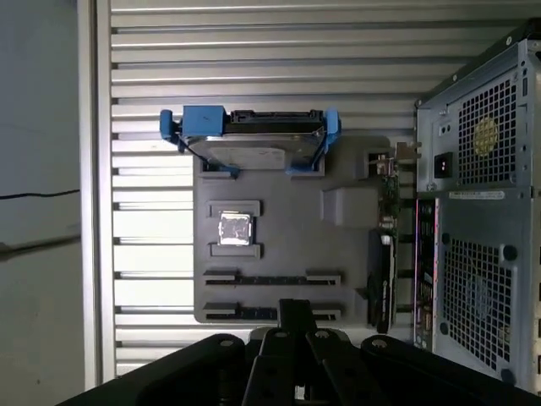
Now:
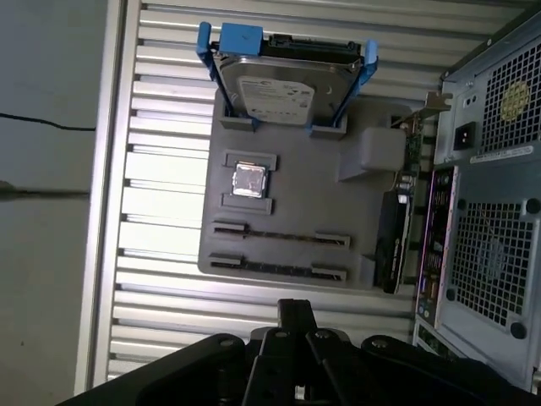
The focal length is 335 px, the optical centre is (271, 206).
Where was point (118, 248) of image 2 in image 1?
[115, 306]
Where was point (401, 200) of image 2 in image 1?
[384, 242]
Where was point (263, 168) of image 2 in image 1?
[247, 216]
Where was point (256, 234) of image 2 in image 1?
[247, 282]
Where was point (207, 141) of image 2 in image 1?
[191, 193]
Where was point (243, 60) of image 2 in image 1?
[208, 138]
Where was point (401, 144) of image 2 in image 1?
[374, 201]
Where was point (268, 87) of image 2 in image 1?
[239, 151]
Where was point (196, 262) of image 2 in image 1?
[192, 312]
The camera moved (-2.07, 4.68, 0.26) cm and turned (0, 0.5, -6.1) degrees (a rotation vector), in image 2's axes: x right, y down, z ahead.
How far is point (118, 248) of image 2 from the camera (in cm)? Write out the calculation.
In image 1: (115, 306)
Lens distortion: small
With the camera's turn undone = (115, 306) rotated by (0, -0.5, 6.1) degrees = (102, 289)
Parallax in y = 289 - 248 = 41 px
Pixels from centre = 289 - 206 = 83 px
Depth = (focal length * move down - pixels from centre * move ahead) / parallax = (335 * 4.68 - 83 * 0.26) / 41 = (1567.8 - 21.58) / 41 = 1546.22 / 41 = 37.7 cm
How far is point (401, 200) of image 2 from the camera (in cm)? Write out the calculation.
In image 1: (384, 242)
Lens distortion: small
With the camera's turn undone = (384, 242) rotated by (0, -0.5, 6.1) degrees = (376, 254)
Parallax in y = 254 - 200 = 54 px
Pixels from centre = 254 - 206 = 48 px
Depth = (focal length * move down - pixels from centre * move ahead) / parallax = (335 * 4.68 - 48 * 0.26) / 54 = (1567.8 - 12.48) / 54 = 1555.32 / 54 = 28.8 cm
